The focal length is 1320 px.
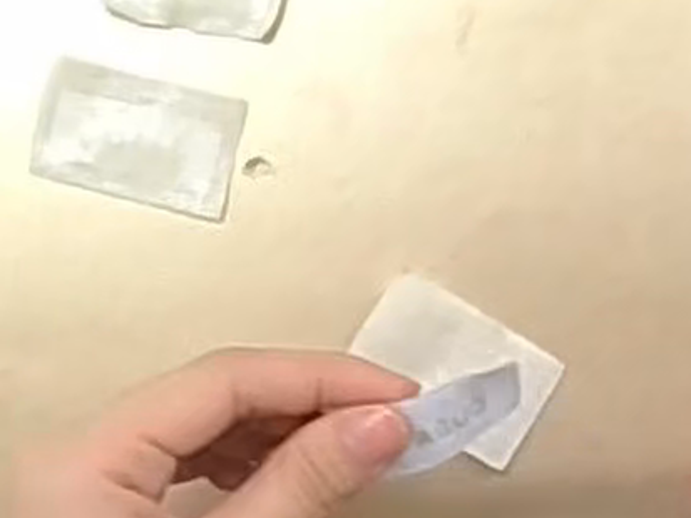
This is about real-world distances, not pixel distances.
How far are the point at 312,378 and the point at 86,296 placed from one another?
0.108 metres

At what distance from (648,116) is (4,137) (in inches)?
7.10

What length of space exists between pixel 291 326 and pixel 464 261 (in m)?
0.052

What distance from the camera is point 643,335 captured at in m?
0.367

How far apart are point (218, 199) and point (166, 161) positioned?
18mm

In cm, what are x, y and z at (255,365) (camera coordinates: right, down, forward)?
(-1.9, 2.3, 28.6)

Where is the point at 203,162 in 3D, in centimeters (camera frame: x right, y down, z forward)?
(-4.0, -2.7, 37.3)

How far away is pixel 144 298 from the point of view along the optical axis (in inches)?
14.66

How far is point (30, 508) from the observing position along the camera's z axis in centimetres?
27.3

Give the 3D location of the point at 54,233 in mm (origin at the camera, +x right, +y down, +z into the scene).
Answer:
(-81, -7, 374)

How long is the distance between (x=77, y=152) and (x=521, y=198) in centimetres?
12.5

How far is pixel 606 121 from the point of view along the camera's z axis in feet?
1.217

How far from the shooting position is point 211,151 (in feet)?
1.225

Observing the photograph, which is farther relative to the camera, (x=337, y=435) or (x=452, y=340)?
(x=452, y=340)

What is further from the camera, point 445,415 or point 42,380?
point 42,380

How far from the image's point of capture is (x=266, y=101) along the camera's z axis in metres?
0.374

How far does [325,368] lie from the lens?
0.289 m

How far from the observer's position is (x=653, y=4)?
372 millimetres

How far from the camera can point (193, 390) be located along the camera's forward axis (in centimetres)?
28.0

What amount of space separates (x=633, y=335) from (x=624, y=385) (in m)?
0.014

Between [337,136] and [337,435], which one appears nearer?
[337,435]
